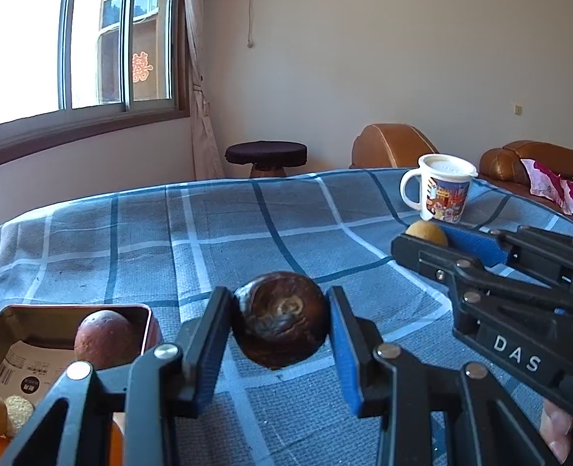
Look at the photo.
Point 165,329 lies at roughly 0.232 m from the camera.
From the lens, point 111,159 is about 1.376 m away.
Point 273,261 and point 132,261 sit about 0.167 m from each other.
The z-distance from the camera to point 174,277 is 0.302 m.
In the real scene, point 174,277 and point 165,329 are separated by 0.080 m, point to point.
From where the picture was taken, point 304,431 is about 0.154 m away.
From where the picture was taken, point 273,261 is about 0.346 m away.
